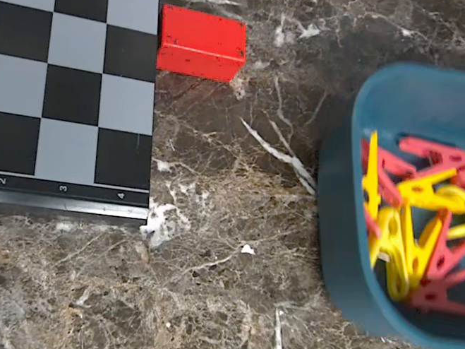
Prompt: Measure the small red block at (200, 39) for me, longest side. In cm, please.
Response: 5.8 cm

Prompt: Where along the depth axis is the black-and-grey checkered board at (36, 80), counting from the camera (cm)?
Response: 26.7 cm

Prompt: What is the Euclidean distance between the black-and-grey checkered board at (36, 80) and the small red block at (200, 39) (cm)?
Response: 10.8 cm

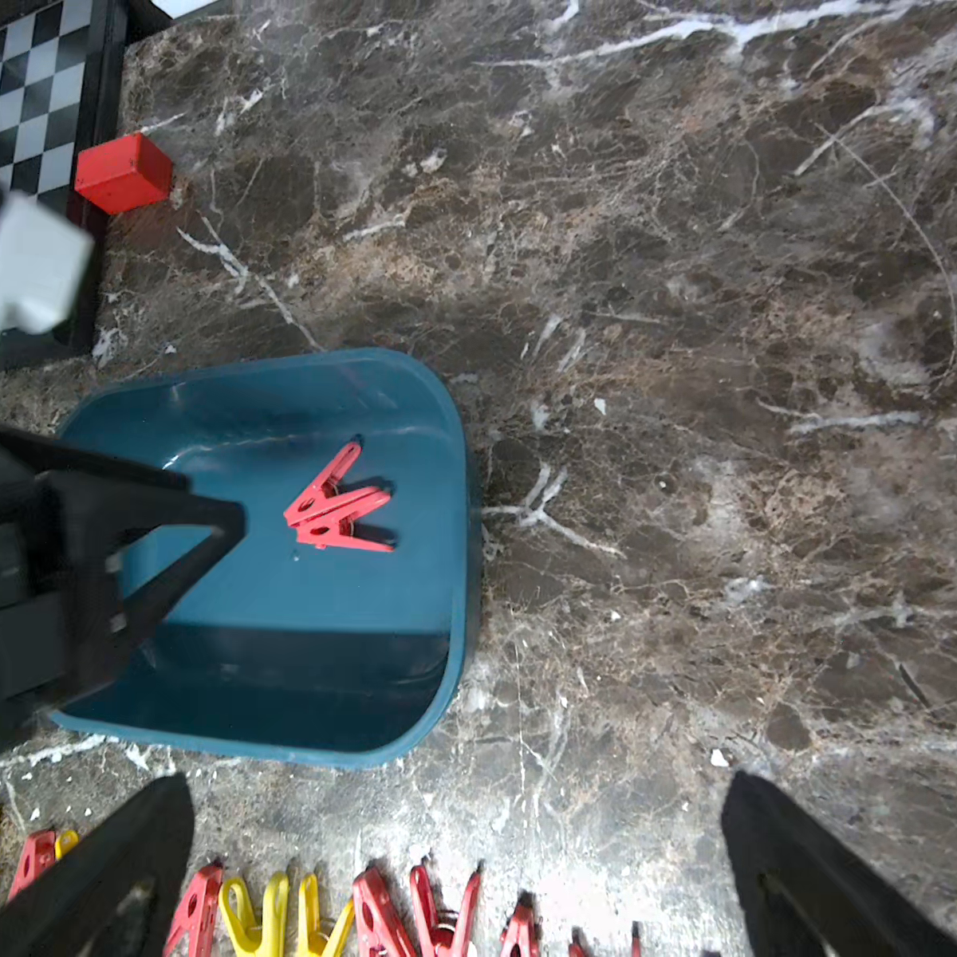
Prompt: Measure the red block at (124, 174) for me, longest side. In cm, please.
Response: 6.9 cm

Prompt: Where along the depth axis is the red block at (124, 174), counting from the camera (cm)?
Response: 37.0 cm

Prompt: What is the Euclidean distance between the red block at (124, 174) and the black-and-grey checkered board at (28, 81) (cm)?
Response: 15.0 cm

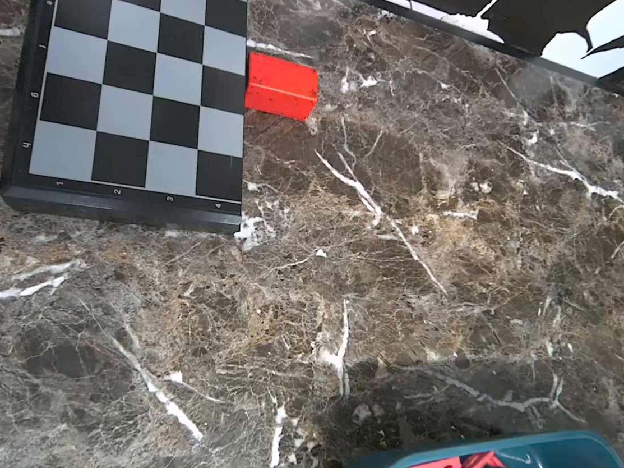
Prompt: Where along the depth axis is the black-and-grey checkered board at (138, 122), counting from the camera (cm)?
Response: 25.0 cm

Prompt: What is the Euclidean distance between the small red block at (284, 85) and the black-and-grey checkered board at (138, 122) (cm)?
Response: 11.6 cm

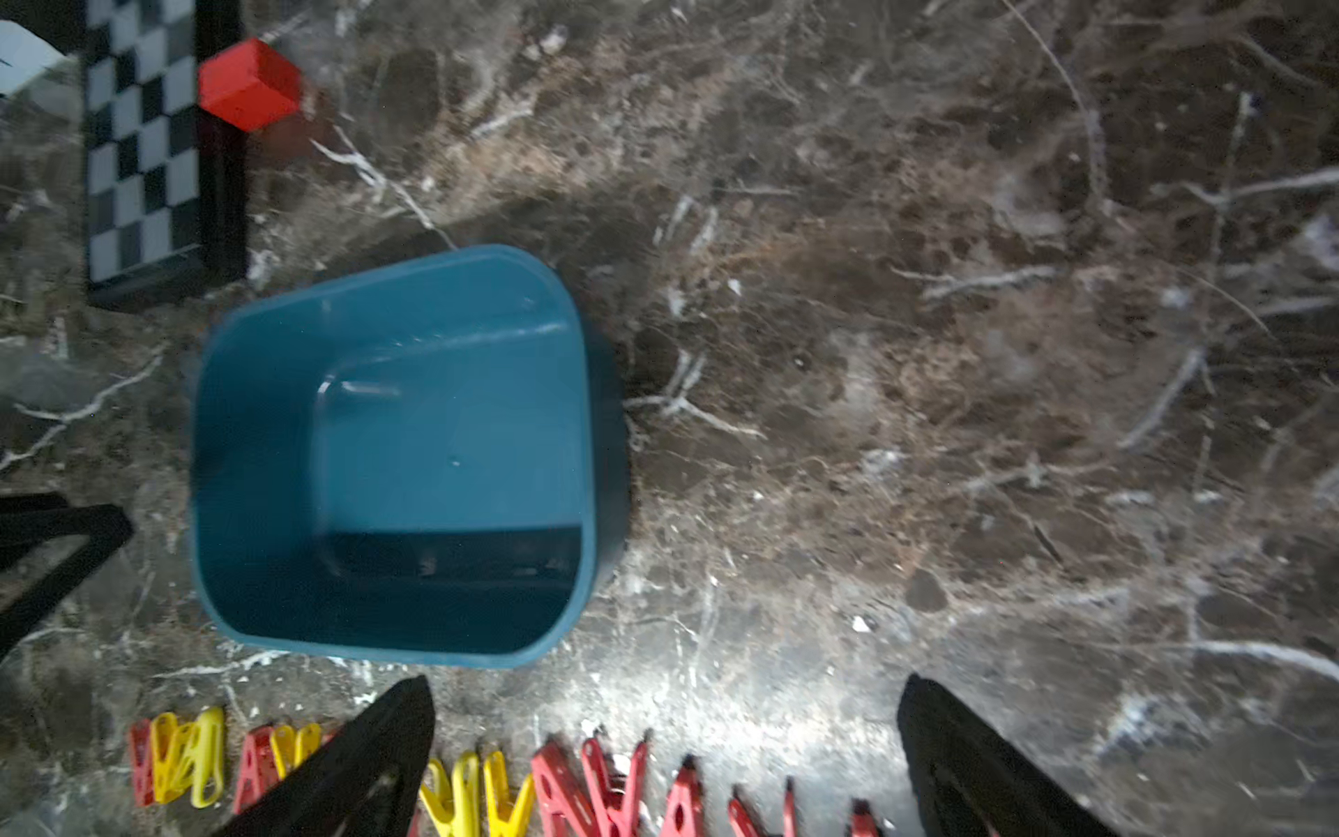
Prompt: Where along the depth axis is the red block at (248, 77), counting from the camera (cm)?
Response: 31.1 cm

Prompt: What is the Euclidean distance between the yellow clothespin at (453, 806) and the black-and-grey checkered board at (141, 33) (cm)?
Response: 55.0 cm

